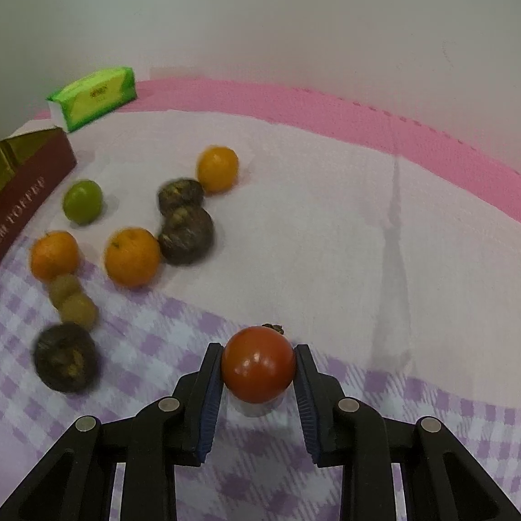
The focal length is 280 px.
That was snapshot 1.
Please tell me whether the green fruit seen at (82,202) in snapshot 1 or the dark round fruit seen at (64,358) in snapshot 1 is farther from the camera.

green fruit

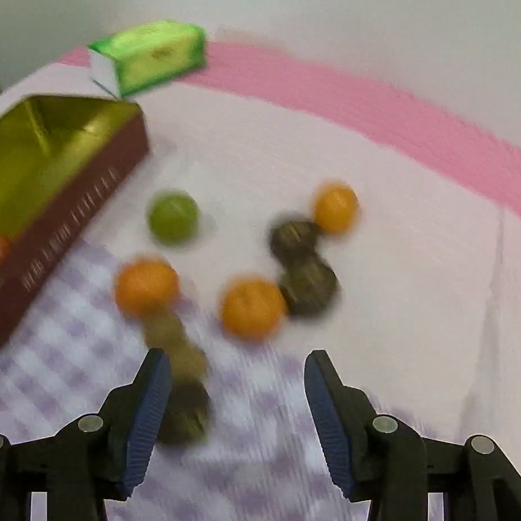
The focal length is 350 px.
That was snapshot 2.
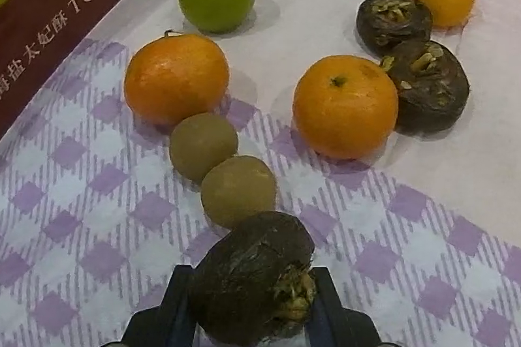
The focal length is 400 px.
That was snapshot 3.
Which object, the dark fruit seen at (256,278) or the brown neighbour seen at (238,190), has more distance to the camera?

brown neighbour

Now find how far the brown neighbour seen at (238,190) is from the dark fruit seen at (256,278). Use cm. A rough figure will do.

4

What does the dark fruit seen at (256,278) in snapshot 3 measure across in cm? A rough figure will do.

3

